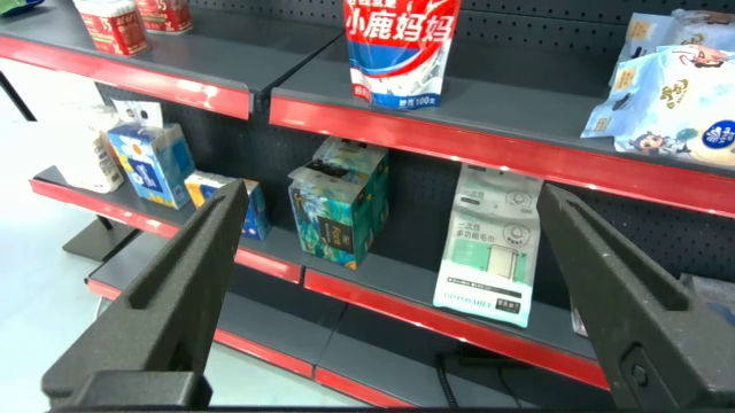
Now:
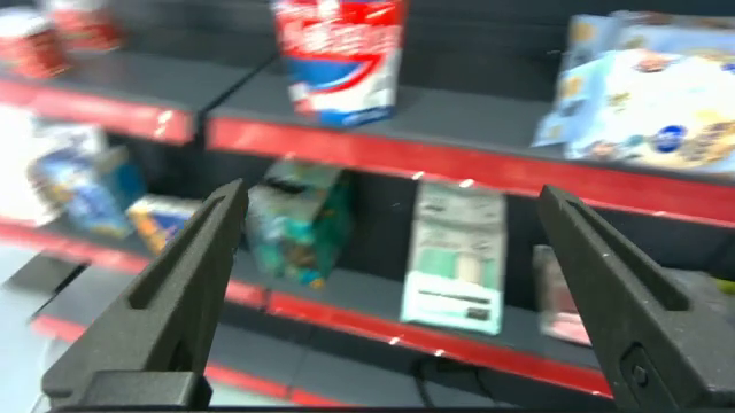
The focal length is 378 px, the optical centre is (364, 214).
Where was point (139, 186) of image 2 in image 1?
[191, 162]
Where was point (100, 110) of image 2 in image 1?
[170, 86]
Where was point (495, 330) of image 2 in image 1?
[523, 324]
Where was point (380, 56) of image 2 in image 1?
[433, 45]
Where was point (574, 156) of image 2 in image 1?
[622, 148]
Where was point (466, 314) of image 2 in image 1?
[495, 306]
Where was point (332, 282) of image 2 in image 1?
[366, 265]
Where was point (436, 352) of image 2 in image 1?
[461, 338]
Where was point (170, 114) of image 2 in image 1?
[233, 91]
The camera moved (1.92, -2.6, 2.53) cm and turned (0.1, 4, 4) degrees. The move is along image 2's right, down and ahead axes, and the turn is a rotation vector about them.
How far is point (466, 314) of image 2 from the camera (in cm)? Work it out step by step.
Same point in image 1: (495, 306)
Lens distortion: small
With the camera's turn undone = (495, 306) rotated by (-0.1, -4, -4) degrees = (472, 296)
Disparity in y = 296 - 314 = -18 px
Pixels from centre = 296 - 214 = 82 px
Depth = (focal length · move down - pixels from centre · move ahead) / disparity = (378 · (-2.6) - 82 · 2.53) / (-18) = (-982.8 - 207.46) / (-18) = -1190.26 / (-18) = 66.1 cm
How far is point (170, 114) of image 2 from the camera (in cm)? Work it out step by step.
Same point in image 1: (233, 91)
Lens distortion: small
With the camera's turn undone = (233, 91) rotated by (-0.1, -4, -4) degrees = (194, 99)
Disparity in x = 194 - 170 = 24 px
Pixels from centre = 194 - 364 = -170 px
Depth = (focal length · move right - pixels from centre · move ahead) / disparity = (378 · 1.92 - (-170) · 2.53) / 24 = (725.76 - (-430.1)) / 24 = 1155.86 / 24 = 48.2 cm
